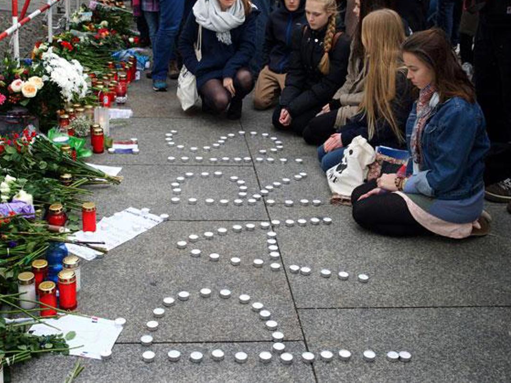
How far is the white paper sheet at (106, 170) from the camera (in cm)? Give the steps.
Opposite edges: (86, 163), (122, 168)
Physical size ≈ 25.6 cm
Apparent size = √((122 − 86)² + (168 − 163)²) = 36 px
Focal length ≈ 720 px
Depth = focal length × physical size / apparent size = 720 × 25.6 / 36 = 512.0 cm
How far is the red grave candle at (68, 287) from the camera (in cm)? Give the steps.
Opposite edges: (66, 268), (68, 311)
Physical size ≈ 19.4 cm
Apparent size = √((68 − 66)² + (311 − 268)²) = 43 px
Depth = focal length × physical size / apparent size = 720 × 19.4 / 43 = 324.8 cm
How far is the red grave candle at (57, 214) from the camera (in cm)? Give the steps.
Opposite edges: (56, 203), (56, 226)
Physical size ≈ 12.5 cm
Apparent size = 226 − 203 = 23 px
Depth = focal length × physical size / apparent size = 720 × 12.5 / 23 = 391.3 cm
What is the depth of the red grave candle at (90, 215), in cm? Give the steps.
Opposite edges: (89, 202), (89, 231)
Physical size ≈ 16.9 cm
Apparent size = 231 − 202 = 29 px
Depth = focal length × physical size / apparent size = 720 × 16.9 / 29 = 419.6 cm
